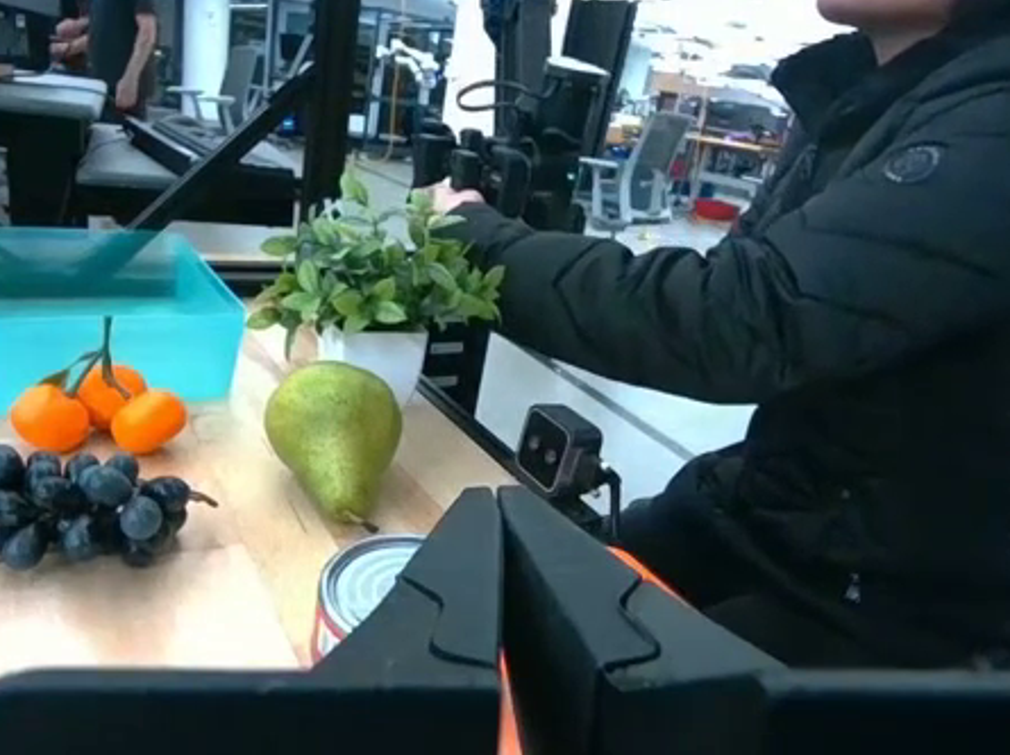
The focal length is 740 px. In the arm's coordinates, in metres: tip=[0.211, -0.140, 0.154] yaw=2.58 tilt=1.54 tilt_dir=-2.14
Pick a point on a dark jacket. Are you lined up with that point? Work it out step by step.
Dark jacket: pixel (924, 311)
Spot straight below the gripper: below the picture
Gap right in the picture: about 0.285 m
Gap up in the picture: about 0.317 m
Picture right, in the arm's axes = (cos(yaw), sin(yaw)) = (cos(2.58), sin(2.58)) = (-0.846, 0.533)
Picture up, in the arm's axes = (-sin(yaw), cos(yaw)) = (-0.533, -0.846)
Move = gap right * picture right + gap up * picture up = 0.285 * (-0.846, 0.533) + 0.317 * (-0.533, -0.846) = (-0.410, -0.116) m
Target = tip + move = (0.211, -0.140) + (-0.410, -0.116) = (-0.199, -0.256) m
Distance to move = sqrt((-0.410)^2 + (-0.116)^2) = 0.426 m
Lined up (within 0.02 m)? 0.426 >= 0.02, so no
